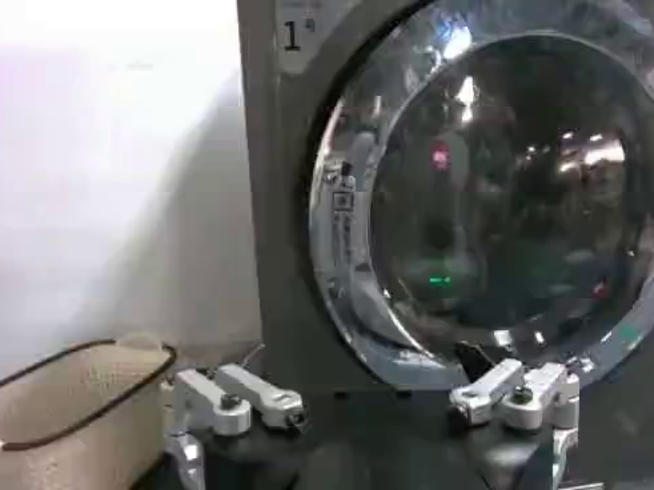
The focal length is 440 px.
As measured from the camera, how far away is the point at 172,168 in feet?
4.137

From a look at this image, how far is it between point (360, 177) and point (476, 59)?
7.59 inches

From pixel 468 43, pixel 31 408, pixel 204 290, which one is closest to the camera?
pixel 468 43

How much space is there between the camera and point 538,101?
0.525 metres

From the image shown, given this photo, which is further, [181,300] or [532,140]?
[181,300]

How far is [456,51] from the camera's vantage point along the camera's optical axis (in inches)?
18.43

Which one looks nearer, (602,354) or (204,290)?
(602,354)

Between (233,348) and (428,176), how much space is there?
102.0 centimetres

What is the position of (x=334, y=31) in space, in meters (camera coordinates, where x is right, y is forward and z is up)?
(0.009, 0.495, 0.242)

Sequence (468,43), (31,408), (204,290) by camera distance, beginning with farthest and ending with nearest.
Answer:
(204,290) > (31,408) > (468,43)

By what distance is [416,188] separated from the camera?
538 millimetres

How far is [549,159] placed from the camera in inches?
21.42

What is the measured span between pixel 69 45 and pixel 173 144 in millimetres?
360

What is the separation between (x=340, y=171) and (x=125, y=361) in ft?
2.681

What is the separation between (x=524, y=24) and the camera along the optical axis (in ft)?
1.544

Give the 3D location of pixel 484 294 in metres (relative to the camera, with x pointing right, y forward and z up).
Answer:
(0.206, 0.569, -0.065)

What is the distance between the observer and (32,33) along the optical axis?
3.862 feet

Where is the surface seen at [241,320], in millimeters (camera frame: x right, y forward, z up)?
(-261, 1361, -231)

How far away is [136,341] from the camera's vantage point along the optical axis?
1065mm

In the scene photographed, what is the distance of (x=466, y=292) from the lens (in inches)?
22.26

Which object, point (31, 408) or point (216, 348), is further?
point (216, 348)

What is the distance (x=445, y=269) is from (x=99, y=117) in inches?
43.07

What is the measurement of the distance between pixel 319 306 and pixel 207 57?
3.030ft
